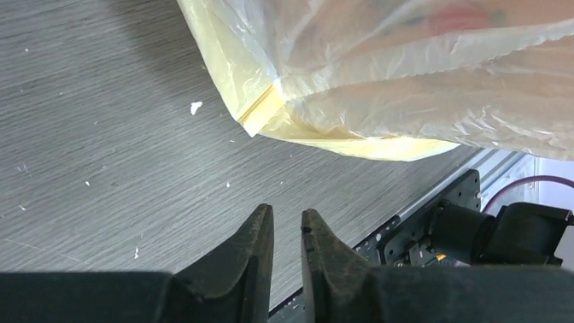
By how much, and which way, is the trash bag at (378, 61) off to the side of the gripper? Use centimeters. Format: JSON Use signs: + is right.
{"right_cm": 3.5}
I want to know how far the trash bag at (378, 61) is from the camera. Use centimeters. Format: JSON
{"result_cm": 13.7}
